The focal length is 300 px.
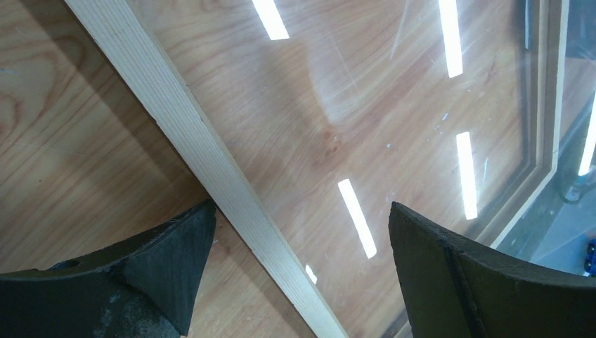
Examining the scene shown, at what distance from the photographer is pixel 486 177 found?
32.1cm

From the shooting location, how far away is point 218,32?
0.446 ft

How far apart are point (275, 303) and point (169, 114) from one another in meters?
0.135

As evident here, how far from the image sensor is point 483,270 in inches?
2.86

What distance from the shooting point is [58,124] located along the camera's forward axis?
11.2 centimetres

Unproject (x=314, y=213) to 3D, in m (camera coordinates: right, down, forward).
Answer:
(0.007, 0.026, 0.194)

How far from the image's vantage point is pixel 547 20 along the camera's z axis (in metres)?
0.285

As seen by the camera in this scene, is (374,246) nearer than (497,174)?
Yes

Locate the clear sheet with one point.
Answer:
(365,105)

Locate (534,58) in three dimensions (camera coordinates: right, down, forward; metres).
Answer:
(0.229, -0.113, 0.298)

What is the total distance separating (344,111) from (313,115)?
2.4 cm

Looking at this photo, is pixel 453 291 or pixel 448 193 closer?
pixel 453 291

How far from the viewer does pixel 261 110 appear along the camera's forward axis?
0.514 feet

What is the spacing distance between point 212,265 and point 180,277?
0.056 meters

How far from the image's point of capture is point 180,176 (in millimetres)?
142

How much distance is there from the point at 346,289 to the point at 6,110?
0.216 meters

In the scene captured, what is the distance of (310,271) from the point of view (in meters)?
0.204

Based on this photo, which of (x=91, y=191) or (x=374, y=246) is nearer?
(x=91, y=191)
